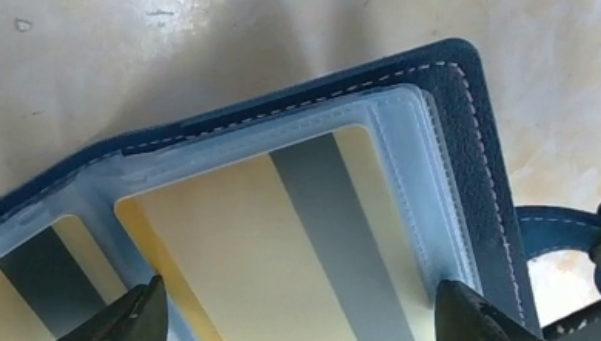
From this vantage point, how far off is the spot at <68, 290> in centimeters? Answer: 13.6 cm.
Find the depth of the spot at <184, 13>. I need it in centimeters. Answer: 14.3 cm.
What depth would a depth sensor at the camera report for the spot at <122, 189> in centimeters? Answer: 12.8 cm.
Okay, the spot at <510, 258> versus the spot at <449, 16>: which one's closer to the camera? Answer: The spot at <510, 258>.
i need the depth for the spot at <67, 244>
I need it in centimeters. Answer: 13.2 cm.
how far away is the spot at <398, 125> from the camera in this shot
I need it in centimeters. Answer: 12.1 cm.
